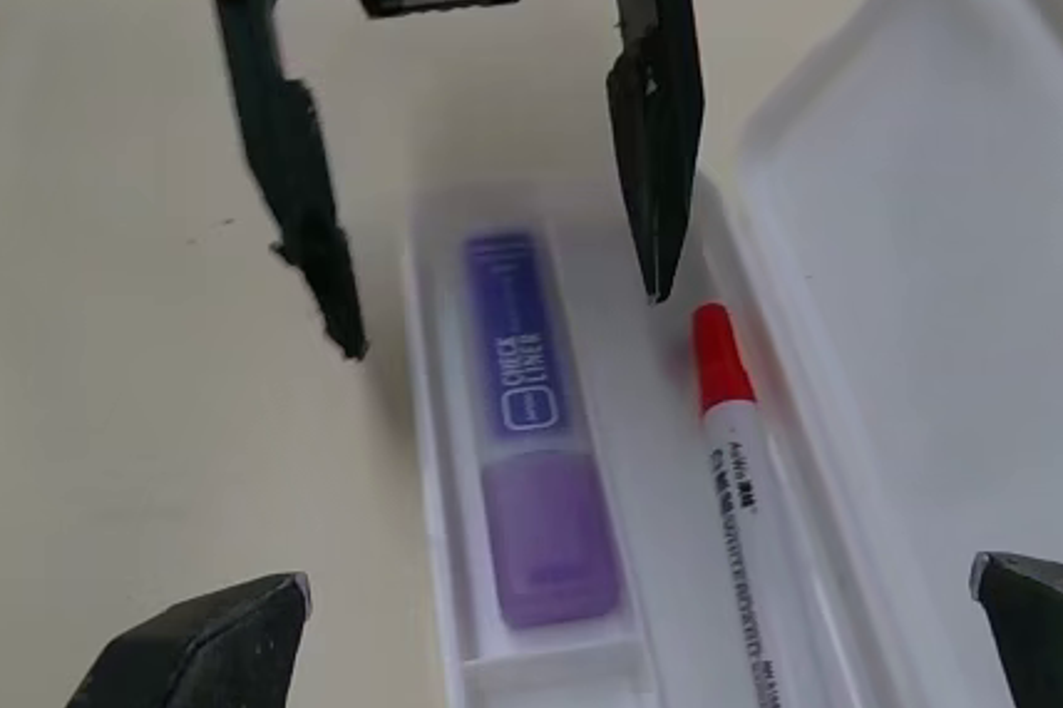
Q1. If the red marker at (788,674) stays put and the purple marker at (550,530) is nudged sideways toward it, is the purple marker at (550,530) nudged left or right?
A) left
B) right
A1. B) right

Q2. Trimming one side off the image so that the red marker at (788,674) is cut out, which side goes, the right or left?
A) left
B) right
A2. B) right

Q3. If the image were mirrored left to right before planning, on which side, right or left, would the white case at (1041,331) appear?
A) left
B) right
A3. A) left

